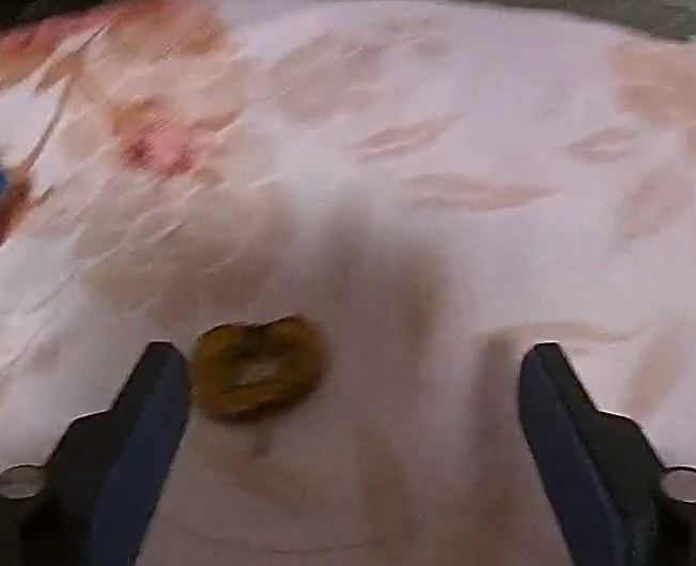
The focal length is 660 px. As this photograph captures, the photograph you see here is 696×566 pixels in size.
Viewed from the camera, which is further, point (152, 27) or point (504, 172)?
point (152, 27)

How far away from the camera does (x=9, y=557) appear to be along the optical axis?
6.8 cm

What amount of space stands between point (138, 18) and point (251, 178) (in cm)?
8.8

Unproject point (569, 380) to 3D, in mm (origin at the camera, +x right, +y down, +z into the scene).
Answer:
(34, 16, 99)

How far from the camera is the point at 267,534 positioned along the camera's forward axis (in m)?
0.119

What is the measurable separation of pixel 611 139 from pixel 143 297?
0.392 ft

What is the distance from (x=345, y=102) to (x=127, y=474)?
0.377ft

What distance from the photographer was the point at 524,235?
14.5cm

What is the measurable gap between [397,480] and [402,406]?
16 mm

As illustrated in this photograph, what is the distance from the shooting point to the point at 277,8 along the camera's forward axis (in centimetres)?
19.6

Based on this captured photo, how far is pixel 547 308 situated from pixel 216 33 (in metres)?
0.130

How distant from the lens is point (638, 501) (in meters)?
0.075

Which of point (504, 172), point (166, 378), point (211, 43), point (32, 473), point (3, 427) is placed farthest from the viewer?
point (211, 43)

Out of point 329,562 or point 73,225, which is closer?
point 329,562

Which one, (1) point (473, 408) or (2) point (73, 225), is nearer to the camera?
(1) point (473, 408)

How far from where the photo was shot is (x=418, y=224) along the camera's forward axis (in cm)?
15.2

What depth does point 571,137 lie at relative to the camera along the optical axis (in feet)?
0.499

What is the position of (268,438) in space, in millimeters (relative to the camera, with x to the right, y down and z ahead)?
(-16, 32, 131)

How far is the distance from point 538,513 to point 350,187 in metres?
0.087

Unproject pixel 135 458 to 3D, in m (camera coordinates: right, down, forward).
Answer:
(-0.032, 0.027, 0.095)

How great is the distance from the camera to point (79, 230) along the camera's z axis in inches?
6.50

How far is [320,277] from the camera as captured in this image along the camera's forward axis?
0.151m

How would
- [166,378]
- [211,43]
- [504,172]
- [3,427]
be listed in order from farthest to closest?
[211,43] → [504,172] → [3,427] → [166,378]
